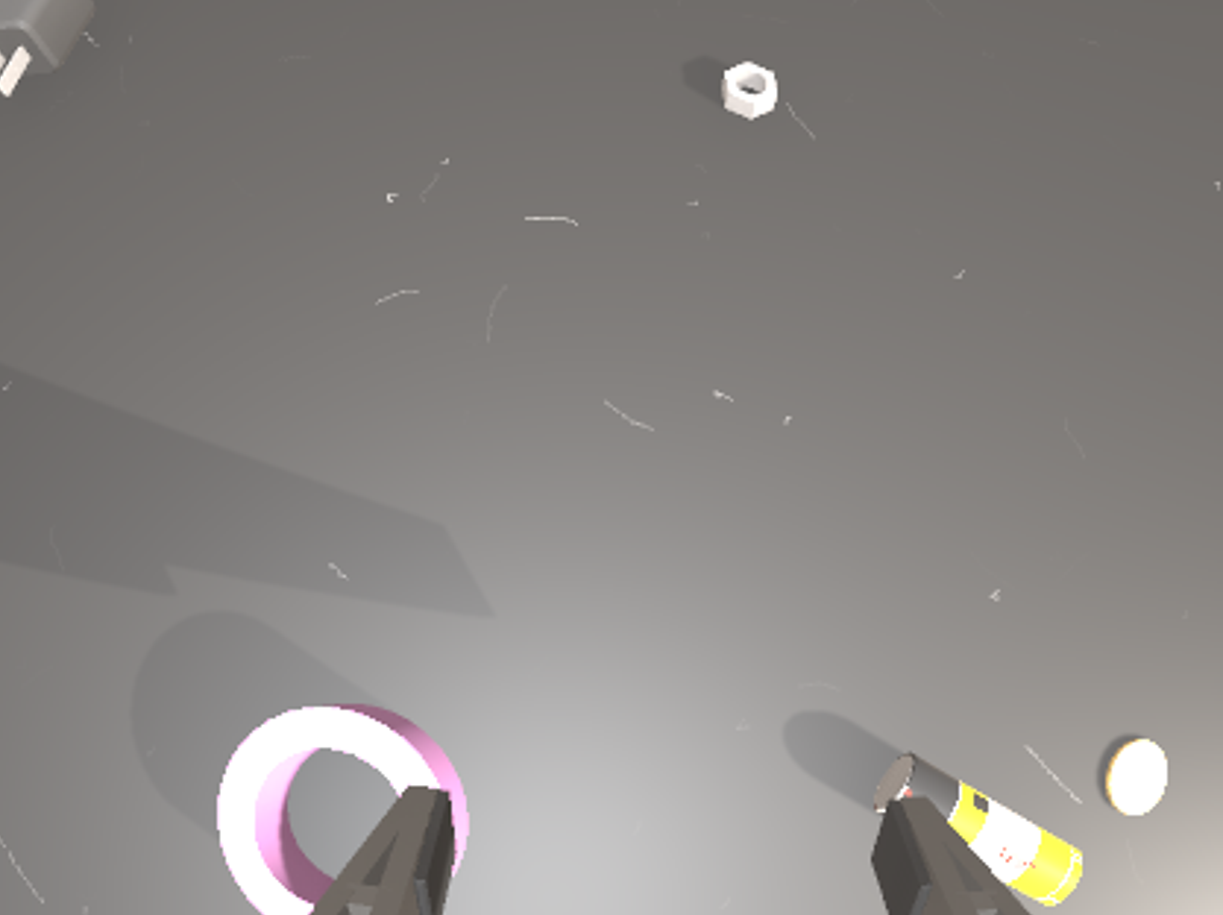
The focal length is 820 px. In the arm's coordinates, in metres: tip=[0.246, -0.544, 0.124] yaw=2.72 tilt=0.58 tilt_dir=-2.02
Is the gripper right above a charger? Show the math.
Charger: at (30, 24)
Going straight down, the gripper lands at: (649, 787)
Error right in the picture ~ -0.194 m
Error up in the picture ~ 0.191 m
Picture right, in the arm's axes = (cos(yaw), sin(yaw)) = (cos(2.72), sin(2.72)) = (-0.912, 0.409)
Picture up, in the arm's axes = (-sin(yaw), cos(yaw)) = (-0.409, -0.912)
Move = error right * picture right + error up * picture up = -0.194 * (-0.912, 0.409) + 0.191 * (-0.409, -0.912) = (0.099, -0.254) m
Goal = tip + move = (0.246, -0.544) + (0.099, -0.254) = (0.345, -0.798) m
Length of the move = sqrt(0.099**2 + (-0.254)**2) = 0.273 m
Lined up (within 0.02 m)? 0.273 >= 0.02, so no
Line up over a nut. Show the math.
Nut: at (755, 83)
Going straight down, the gripper lands at: (649, 787)
Error right in the picture ~ 0.022 m
Error up in the picture ~ 0.172 m
Picture right, in the arm's axes = (cos(yaw), sin(yaw)) = (cos(2.72), sin(2.72)) = (-0.912, 0.409)
Picture up, in the arm's axes = (-sin(yaw), cos(yaw)) = (-0.409, -0.912)
Move = error right * picture right + error up * picture up = 0.022 * (-0.912, 0.409) + 0.172 * (-0.409, -0.912) = (-0.090, -0.148) m
Goal = tip + move = (0.246, -0.544) + (-0.090, -0.148) = (0.156, -0.692) m
Length of the move = sqrt((-0.090)**2 + (-0.148)**2) = 0.173 m
Already lined up (within 0.02 m)? 0.173 >= 0.02, so no
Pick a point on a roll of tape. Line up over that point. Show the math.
Roll of tape: at (268, 790)
Going straight down, the gripper lands at: (649, 787)
Error right in the picture ~ -0.076 m
Error up in the picture ~ -0.006 m
Picture right, in the arm's axes = (cos(yaw), sin(yaw)) = (cos(2.72), sin(2.72)) = (-0.912, 0.409)
Picture up, in the arm's axes = (-sin(yaw), cos(yaw)) = (-0.409, -0.912)
Move = error right * picture right + error up * picture up = -0.076 * (-0.912, 0.409) + (-0.006) * (-0.409, -0.912) = (0.072, -0.026) m
Goal = tip + move = (0.246, -0.544) + (0.072, -0.026) = (0.318, -0.570) m
Length of the move = sqrt(0.072**2 + (-0.026)**2) = 0.077 m
Already lined up (within 0.02 m)? 0.077 >= 0.02, so no
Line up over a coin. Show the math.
Coin: at (1136, 778)
Going straight down, the gripper lands at: (649, 787)
Error right in the picture ~ 0.117 m
Error up in the picture ~ -0.004 m
Picture right, in the arm's axes = (cos(yaw), sin(yaw)) = (cos(2.72), sin(2.72)) = (-0.912, 0.409)
Picture up, in the arm's axes = (-sin(yaw), cos(yaw)) = (-0.409, -0.912)
Move = error right * picture right + error up * picture up = 0.117 * (-0.912, 0.409) + (-0.004) * (-0.409, -0.912) = (-0.105, 0.052) m
Goal = tip + move = (0.246, -0.544) + (-0.105, 0.052) = (0.141, -0.492) m
Length of the move = sqrt((-0.105)**2 + 0.052**2) = 0.117 m
Already lined up (within 0.02 m)? 0.117 >= 0.02, so no
